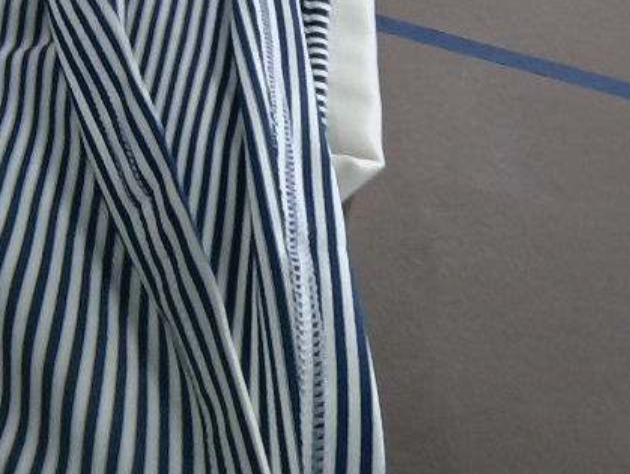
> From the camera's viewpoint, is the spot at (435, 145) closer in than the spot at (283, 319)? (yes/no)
no
